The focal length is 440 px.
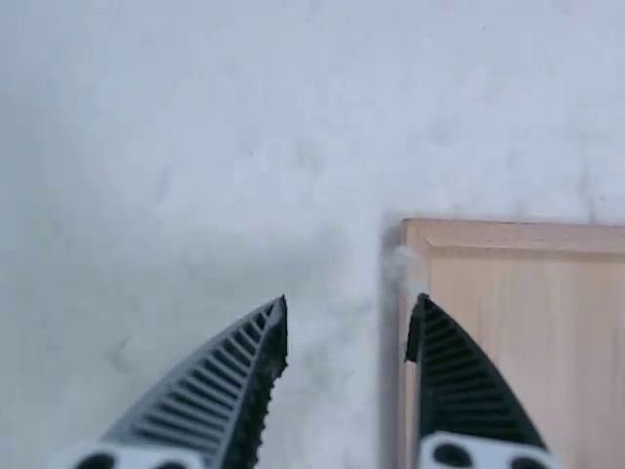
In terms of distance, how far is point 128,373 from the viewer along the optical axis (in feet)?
0.489

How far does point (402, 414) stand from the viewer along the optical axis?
0.153 metres

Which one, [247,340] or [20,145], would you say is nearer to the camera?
[247,340]

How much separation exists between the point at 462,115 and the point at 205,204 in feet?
0.334

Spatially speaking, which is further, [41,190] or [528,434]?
[41,190]

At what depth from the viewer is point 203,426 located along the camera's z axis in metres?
0.082

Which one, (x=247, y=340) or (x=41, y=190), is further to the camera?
(x=41, y=190)

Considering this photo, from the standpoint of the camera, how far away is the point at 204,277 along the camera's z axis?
155 mm

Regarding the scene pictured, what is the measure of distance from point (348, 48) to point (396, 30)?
0.81 inches

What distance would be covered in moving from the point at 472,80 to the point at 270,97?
77mm

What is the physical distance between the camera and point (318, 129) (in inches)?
6.46

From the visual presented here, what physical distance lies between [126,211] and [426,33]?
5.15 inches

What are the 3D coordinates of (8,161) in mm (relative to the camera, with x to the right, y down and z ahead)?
(-107, -26, 156)

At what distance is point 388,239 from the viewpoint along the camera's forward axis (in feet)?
0.527

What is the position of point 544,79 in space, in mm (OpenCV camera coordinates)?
(90, -61, 172)

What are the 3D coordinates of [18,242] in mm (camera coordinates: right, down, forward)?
(-101, 2, 152)

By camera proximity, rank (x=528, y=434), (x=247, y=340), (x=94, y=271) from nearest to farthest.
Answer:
1. (x=528, y=434)
2. (x=247, y=340)
3. (x=94, y=271)

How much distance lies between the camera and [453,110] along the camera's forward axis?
168 mm

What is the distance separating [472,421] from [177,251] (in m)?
0.110

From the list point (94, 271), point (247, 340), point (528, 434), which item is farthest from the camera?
point (94, 271)

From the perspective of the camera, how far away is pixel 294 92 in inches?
6.51

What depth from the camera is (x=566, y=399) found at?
0.514ft

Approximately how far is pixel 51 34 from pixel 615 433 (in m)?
0.250
